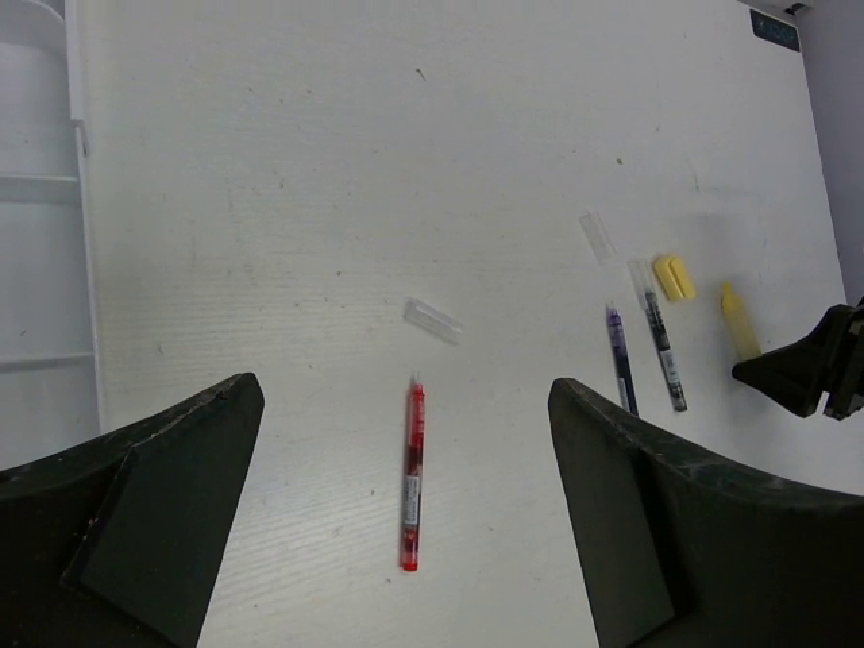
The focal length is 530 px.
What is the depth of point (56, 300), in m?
0.256
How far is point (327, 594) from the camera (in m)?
0.308
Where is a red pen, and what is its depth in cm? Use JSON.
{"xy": [415, 398], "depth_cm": 34.4}
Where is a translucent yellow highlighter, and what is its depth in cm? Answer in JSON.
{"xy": [733, 309], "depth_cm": 51.9}
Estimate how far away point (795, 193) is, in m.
0.627
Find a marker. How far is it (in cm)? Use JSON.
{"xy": [613, 320], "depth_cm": 44.2}
